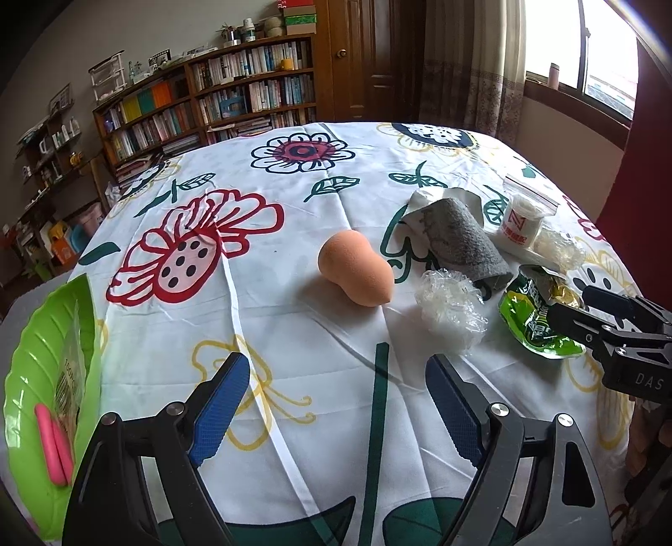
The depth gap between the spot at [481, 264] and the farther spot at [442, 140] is 20.8 cm.
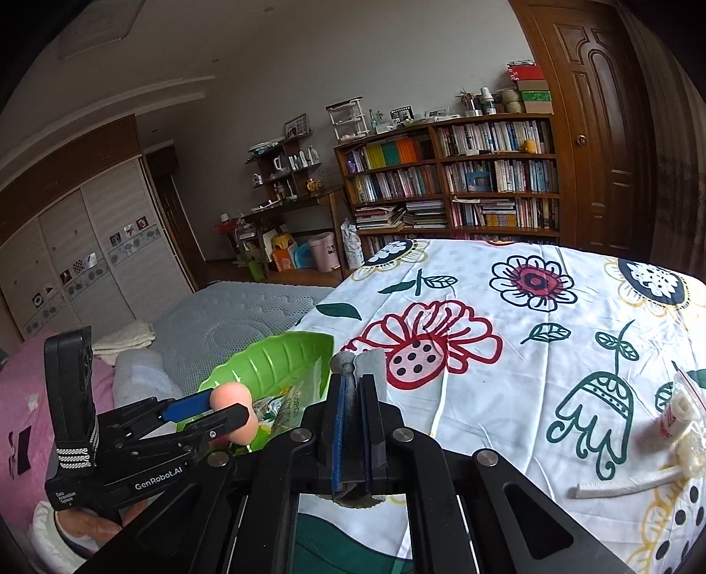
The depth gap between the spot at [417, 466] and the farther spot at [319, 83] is 164.6 cm.
